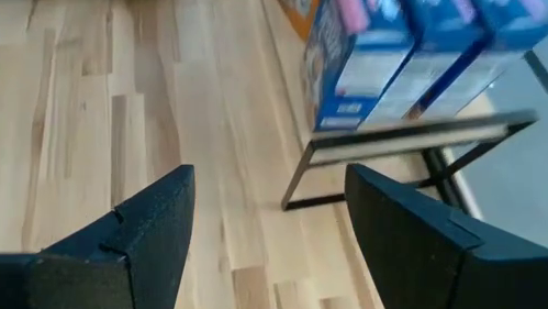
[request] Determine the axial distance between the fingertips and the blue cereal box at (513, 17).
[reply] 14 cm
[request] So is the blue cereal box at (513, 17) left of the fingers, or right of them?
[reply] right
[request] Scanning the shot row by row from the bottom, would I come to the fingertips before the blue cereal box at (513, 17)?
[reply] yes
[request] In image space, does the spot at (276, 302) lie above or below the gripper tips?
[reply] below
